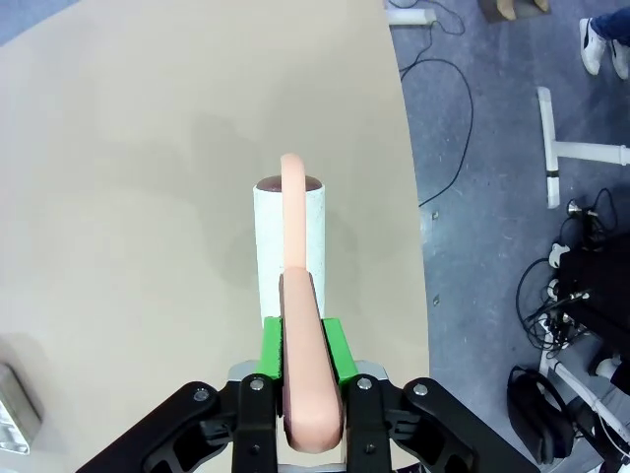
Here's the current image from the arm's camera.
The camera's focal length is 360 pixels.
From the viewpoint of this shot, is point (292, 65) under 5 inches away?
Nope.
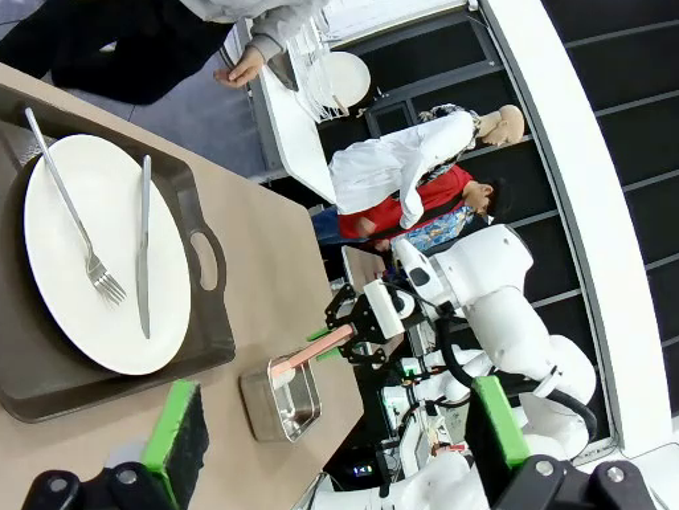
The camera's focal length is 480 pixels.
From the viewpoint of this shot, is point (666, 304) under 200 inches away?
Yep.
